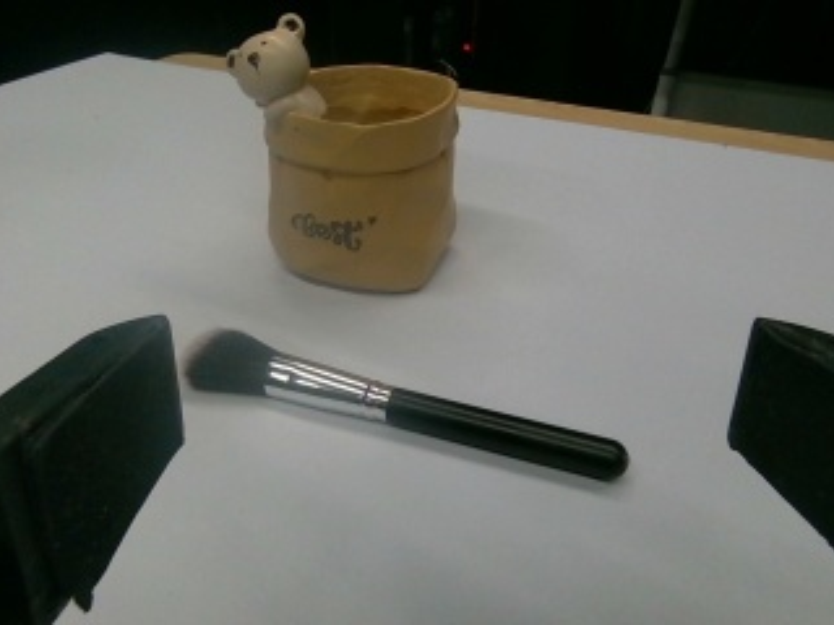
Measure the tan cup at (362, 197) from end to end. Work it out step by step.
Real size ≈ 9.9 cm
Endpoints: (362, 66), (362, 287)
Apparent size = 287 − 66 = 221 px
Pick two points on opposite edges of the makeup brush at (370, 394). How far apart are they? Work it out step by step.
Real size ≈ 14.5 cm
Endpoints: (192, 354), (624, 451)
Apparent size = √((624 − 192)² + (451 − 354)²) = 443 px
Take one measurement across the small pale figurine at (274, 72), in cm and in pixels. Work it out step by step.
Real size ≈ 2.6 cm
Endpoints: (238, 82), (309, 64)
Apparent size = √((309 − 238)² + (82 − 64)²) = 73 px
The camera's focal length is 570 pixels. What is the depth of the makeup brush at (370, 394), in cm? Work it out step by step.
Depth = focal length × real size ÷ apparent size = 570 × 14.5 ÷ 443 = 18.7 cm
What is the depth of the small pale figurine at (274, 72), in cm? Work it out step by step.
Depth = focal length × real size ÷ apparent size = 570 × 2.6 ÷ 73 = 20.3 cm
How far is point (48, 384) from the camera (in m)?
0.07
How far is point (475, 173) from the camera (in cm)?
34.0
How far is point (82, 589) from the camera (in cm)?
6.3
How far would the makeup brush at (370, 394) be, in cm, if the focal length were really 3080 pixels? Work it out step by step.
Depth = focal length × real size ÷ apparent size = 3080 × 14.5 ÷ 443 = 100.8 cm
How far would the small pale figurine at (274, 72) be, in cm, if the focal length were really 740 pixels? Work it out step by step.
Depth = focal length × real size ÷ apparent size = 740 × 2.6 ÷ 73 = 26.4 cm
